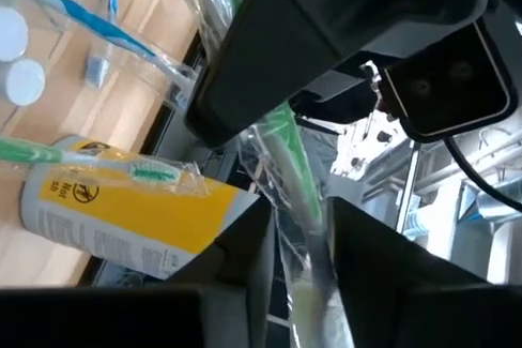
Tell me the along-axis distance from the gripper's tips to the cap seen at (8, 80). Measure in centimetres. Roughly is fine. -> 6
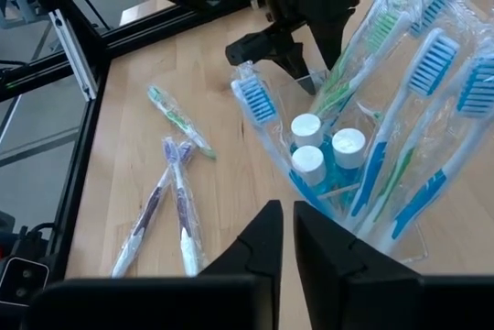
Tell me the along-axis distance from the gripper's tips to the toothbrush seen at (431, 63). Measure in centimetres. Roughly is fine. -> 5
